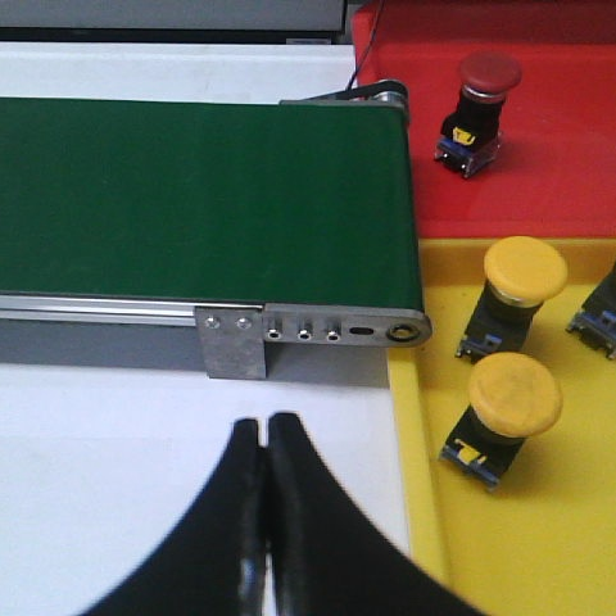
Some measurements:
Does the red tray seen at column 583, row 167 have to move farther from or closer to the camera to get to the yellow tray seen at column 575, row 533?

closer

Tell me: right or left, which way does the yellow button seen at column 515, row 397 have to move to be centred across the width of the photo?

left

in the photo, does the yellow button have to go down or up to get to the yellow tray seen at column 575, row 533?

down

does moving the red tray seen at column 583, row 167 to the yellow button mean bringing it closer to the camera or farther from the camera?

closer

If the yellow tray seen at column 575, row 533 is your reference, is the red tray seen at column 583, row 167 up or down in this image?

up

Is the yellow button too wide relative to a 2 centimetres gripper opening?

yes

